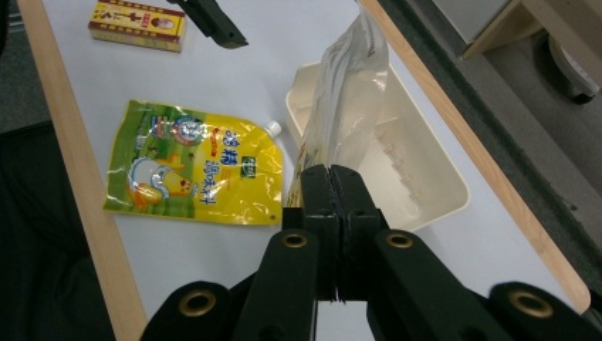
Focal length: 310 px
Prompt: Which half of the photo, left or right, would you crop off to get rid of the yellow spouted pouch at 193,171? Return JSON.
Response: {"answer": "left"}

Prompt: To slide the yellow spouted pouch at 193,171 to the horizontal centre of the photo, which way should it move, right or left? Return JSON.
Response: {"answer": "right"}

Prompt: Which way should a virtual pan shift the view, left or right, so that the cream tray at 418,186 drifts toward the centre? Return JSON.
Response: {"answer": "right"}

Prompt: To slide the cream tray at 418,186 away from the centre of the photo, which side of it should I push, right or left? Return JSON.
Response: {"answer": "left"}

